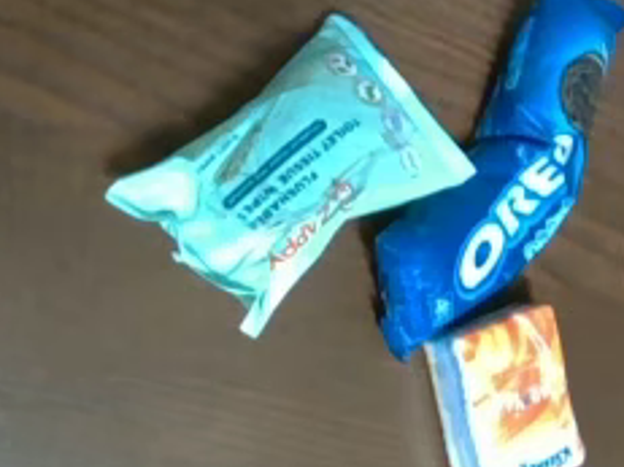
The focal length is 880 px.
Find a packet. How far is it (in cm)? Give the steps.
Location: (336, 147)
Edges: (181, 264), (410, 87)
Span in pixels = sqrt((410 - 181)**2 + (264 - 87)**2) = 289 px
True span ~ 11.4 cm
Depth = focal length * true span / span in pixels = 880 * 11.4 / 289 = 34.7 cm
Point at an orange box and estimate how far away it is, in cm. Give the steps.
Location: (511, 435)
Edges: (441, 418), (565, 391)
Span in pixels = sqrt((565 - 441)**2 + (418 - 391)**2) = 127 px
True span ~ 5.4 cm
Depth = focal length * true span / span in pixels = 880 * 5.4 / 127 = 37.4 cm
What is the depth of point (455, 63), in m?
0.38
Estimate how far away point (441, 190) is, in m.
0.35
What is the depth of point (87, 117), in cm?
33.6
